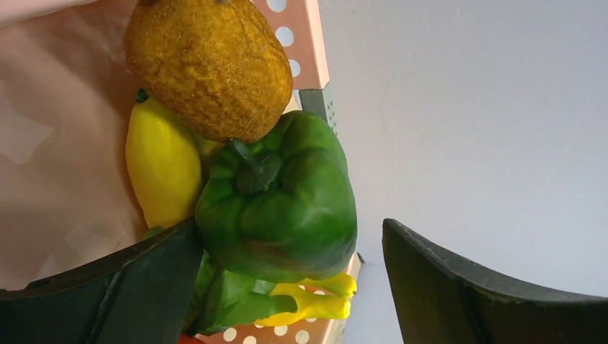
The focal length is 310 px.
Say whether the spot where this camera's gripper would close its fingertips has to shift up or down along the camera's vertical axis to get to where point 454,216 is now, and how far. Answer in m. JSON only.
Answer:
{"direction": "down", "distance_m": 0.037}

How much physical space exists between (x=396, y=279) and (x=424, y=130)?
234 millimetres

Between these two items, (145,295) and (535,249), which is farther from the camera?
(535,249)

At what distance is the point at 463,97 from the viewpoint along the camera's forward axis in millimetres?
276

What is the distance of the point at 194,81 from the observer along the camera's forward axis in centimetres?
9.8

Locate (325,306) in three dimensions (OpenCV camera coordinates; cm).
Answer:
(1.1, 8.3, 19.2)

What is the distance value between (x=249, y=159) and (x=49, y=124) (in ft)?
0.249

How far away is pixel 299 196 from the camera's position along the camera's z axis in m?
0.113

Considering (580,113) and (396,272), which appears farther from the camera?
(580,113)

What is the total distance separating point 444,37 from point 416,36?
0.067 ft

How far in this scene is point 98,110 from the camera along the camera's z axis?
131mm

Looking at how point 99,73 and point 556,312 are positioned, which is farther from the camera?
point 99,73

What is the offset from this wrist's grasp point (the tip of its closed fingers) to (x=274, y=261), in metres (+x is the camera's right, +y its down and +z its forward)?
(-0.006, 0.010, -0.028)

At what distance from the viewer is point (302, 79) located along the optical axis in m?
0.153

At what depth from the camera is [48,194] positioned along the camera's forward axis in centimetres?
11.8

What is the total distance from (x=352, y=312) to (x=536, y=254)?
366mm

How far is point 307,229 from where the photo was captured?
0.367ft

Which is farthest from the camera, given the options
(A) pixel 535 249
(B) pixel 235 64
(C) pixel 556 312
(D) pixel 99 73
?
(A) pixel 535 249

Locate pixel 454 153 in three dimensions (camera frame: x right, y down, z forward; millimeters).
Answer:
(160, -22, 335)

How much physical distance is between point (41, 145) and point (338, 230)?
11.6 cm

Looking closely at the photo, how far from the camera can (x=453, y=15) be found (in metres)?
0.223

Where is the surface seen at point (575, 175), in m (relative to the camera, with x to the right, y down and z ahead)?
(0.270, 0.002, 0.308)

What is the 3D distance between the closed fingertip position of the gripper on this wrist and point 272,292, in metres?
0.064

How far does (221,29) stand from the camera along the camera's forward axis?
99 millimetres

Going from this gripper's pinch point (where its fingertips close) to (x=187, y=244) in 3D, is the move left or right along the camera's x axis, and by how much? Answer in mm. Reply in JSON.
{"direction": "left", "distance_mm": 41}

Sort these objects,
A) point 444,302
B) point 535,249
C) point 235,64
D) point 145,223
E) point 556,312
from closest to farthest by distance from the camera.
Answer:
point 556,312 → point 444,302 → point 235,64 → point 145,223 → point 535,249

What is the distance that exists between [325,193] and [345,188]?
0.014 metres
